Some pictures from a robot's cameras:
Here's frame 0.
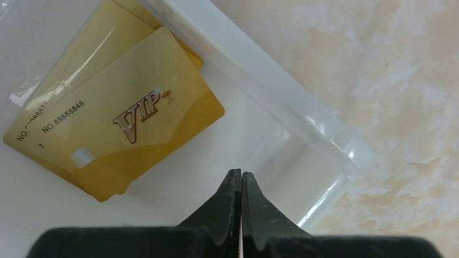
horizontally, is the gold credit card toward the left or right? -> Left.
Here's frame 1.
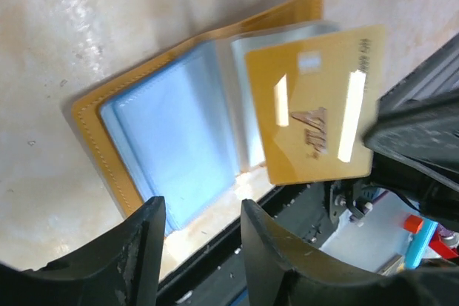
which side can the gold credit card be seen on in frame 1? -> Right.
